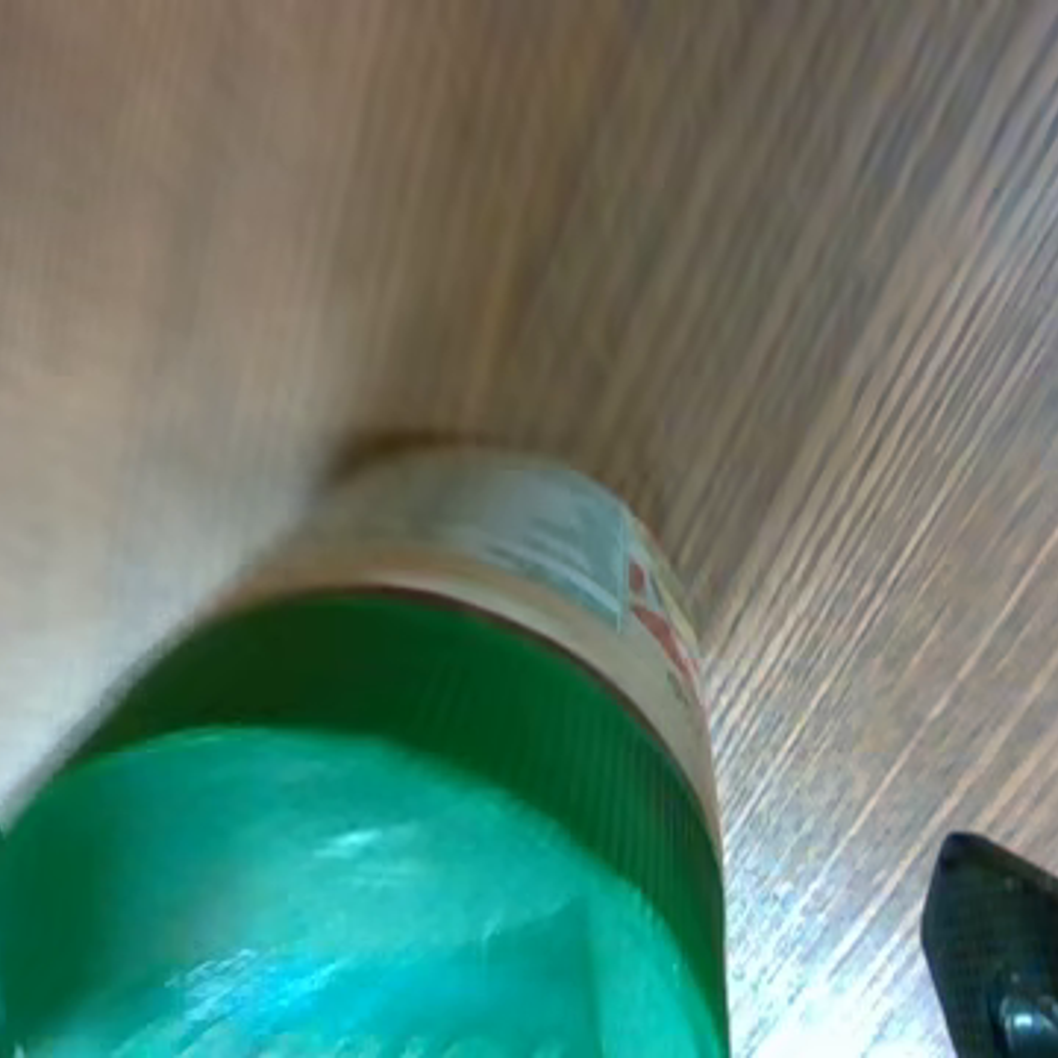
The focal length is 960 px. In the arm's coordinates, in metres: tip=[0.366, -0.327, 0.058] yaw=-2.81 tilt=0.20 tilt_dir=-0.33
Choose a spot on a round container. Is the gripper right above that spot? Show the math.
Round container: at (362, 853)
Where the gripper would land: (528, 625)
Error right in the image ≈ -0.003 m
Error up in the image ≈ 0.020 m (measured in the arm's xy plane; from this camera angle, the point appears below the landing spot)
Image right, in the arm's axes = (cos(yaw), sin(yaw)) = (cos(-2.81), sin(-2.81)) = (-0.946, -0.326)
Image up, in the arm's axes = (-sin(yaw), cos(yaw)) = (0.326, -0.946)
Move = error right × image right + error up × image up = -0.003 × (-0.946, -0.326) + 0.020 × (0.326, -0.946) = (0.009, -0.018) m
New position = tip + move = (0.366, -0.327) + (0.009, -0.018) = (0.375, -0.345) m
Distance to move = √(0.009² + (-0.018)²) = 0.02012 m
Lined up (within 0.02 m)? 0.02012 ≥ 0.02, so no
